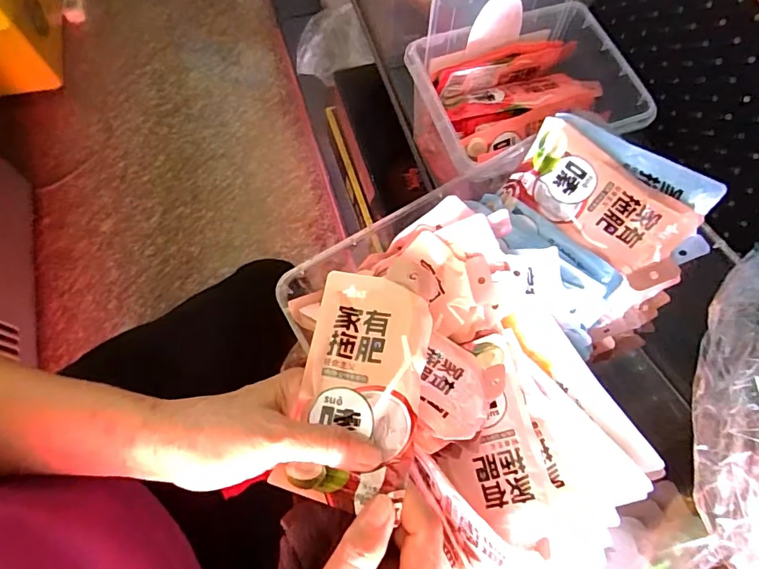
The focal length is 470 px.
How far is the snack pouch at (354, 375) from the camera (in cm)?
27.4
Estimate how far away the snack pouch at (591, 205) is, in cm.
37.9
